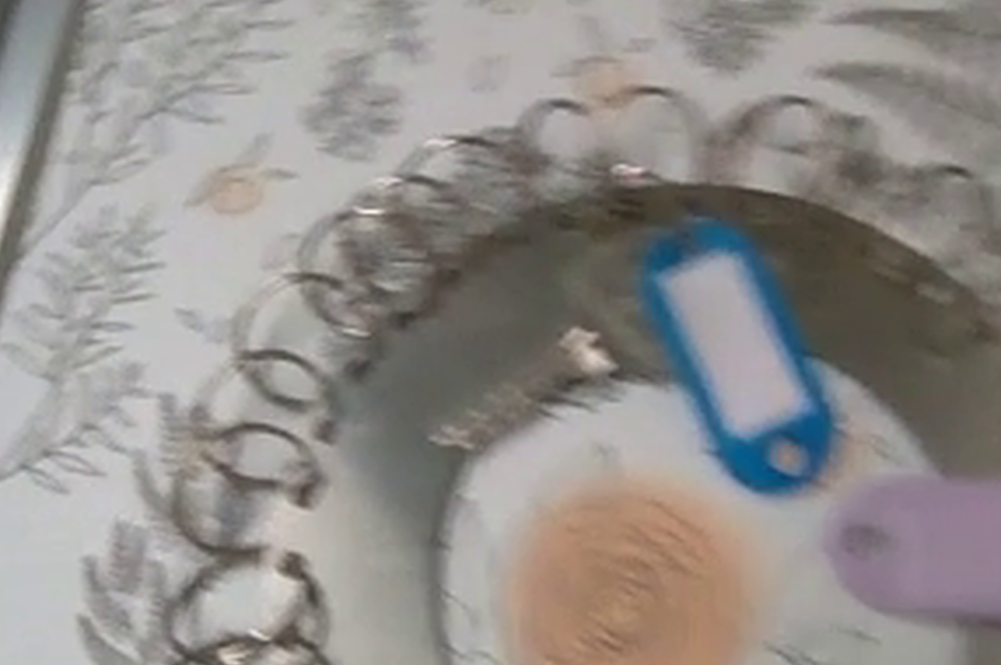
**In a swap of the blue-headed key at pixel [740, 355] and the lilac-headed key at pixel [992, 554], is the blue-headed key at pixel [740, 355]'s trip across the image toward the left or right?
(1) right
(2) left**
1

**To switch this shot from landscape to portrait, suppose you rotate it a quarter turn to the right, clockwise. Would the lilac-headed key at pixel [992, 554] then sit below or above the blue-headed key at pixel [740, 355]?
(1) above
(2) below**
2

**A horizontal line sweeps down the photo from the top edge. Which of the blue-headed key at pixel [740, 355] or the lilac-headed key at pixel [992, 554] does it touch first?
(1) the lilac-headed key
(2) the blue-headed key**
2

